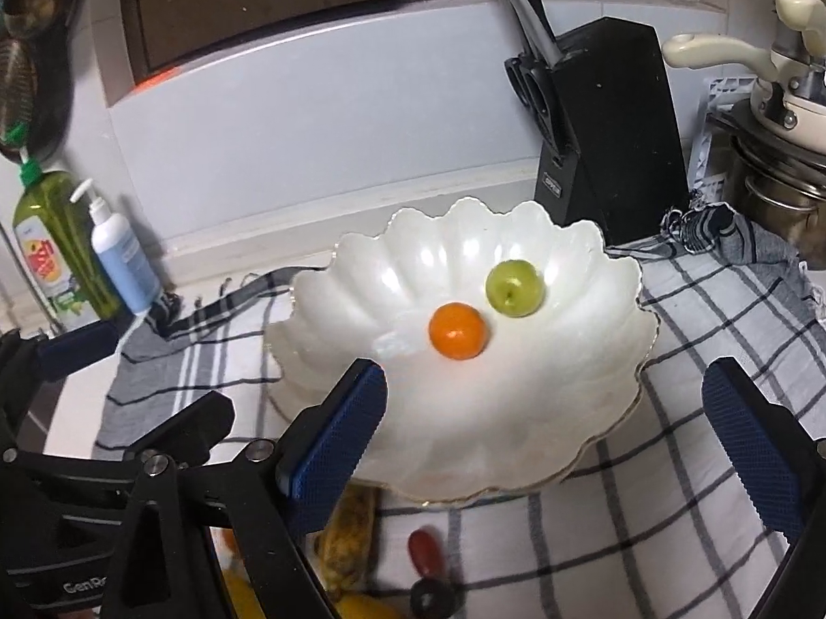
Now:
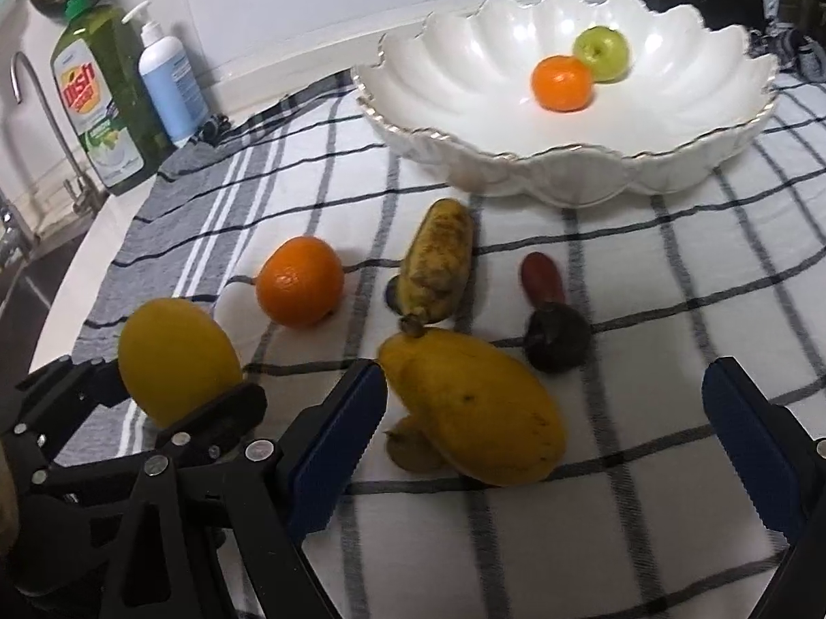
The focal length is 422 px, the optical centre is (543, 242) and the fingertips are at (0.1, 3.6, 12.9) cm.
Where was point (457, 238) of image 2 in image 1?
[358, 523]
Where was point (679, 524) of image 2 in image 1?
out of view
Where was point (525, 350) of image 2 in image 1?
[411, 605]
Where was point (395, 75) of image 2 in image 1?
[305, 319]
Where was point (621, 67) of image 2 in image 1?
[534, 303]
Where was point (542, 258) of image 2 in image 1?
[426, 534]
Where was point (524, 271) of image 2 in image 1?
[411, 546]
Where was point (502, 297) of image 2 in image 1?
[398, 556]
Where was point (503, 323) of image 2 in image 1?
[399, 576]
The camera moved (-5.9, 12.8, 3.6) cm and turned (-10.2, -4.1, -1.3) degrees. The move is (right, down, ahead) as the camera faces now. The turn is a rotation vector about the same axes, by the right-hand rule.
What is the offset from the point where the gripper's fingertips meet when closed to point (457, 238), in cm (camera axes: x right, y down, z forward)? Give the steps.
In image 1: (358, 523)
Lens distortion: too large to triangulate
Depth ~ 19.1 cm
Right of the camera = (x - centre x) * depth / focal length = (457 - 543) * 19.1 / 422 = -3.9 cm
Down from the camera = (y - centre y) * depth / focal length = (238 - 242) * 19.1 / 422 = -0.2 cm
Offset = (right, down, depth) - fingertips = (-3.9, -0.2, 19.1) - (0.1, 3.6, 12.9) = (-4.0, -3.8, 6.2) cm
Would the fingertips close on that exact spot? no
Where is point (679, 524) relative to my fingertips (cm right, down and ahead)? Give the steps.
In image 1: out of view, so can't triangulate
Depth ~ 12.2 cm
Right of the camera ~ 4.9 cm
Down from the camera ~ 10.2 cm
Offset = (right, down, depth) - fingertips = (4.9, 10.2, 12.2) - (0.1, 3.6, 12.9) = (4.8, 6.6, -0.7) cm
Would the fingertips close on that exact spot? no
